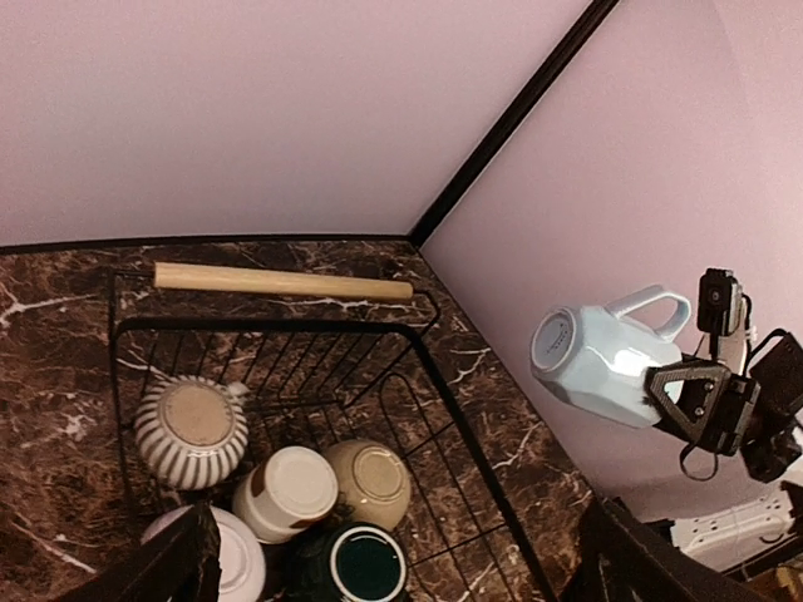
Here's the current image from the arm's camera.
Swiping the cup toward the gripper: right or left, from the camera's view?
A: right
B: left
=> A: right
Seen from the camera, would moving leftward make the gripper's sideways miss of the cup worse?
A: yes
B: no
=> B: no
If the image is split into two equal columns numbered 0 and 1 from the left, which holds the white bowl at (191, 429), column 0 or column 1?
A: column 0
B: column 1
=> A: column 0
